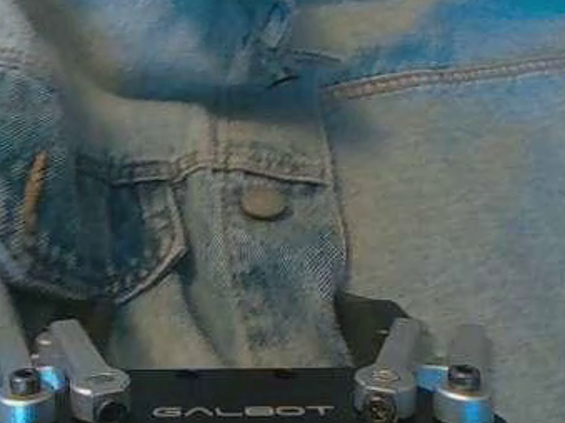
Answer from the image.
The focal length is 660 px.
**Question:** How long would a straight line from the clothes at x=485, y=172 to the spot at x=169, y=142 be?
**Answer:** The distance is about 13.4 centimeters.

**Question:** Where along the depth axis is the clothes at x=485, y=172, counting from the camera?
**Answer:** The clothes at x=485, y=172 sits about 29.0 centimeters away.

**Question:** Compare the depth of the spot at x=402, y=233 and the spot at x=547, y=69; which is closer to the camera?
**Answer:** The spot at x=402, y=233 is the nearer one.

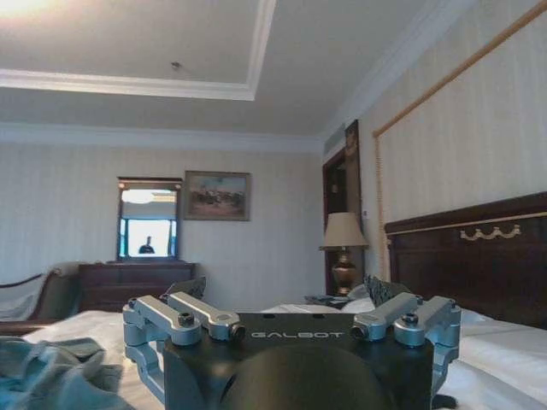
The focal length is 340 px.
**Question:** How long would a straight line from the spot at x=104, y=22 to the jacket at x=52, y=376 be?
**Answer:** The distance is about 254.0 centimeters.

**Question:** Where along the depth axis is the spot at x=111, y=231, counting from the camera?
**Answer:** The spot at x=111, y=231 sits about 386.0 centimeters away.

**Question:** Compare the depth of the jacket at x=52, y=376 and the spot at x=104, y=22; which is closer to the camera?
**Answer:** The jacket at x=52, y=376 is the nearer one.

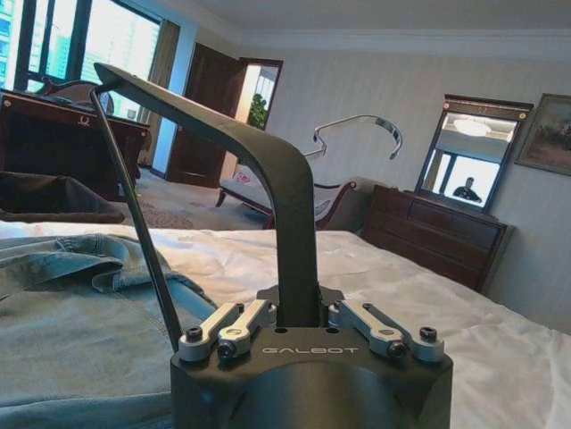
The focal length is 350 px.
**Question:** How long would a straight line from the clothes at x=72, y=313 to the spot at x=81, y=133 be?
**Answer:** The distance is about 305.7 centimeters.

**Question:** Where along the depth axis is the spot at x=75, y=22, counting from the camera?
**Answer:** The spot at x=75, y=22 sits about 442.6 centimeters away.

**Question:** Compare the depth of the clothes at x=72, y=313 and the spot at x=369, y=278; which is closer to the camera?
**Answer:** The clothes at x=72, y=313 is the nearer one.

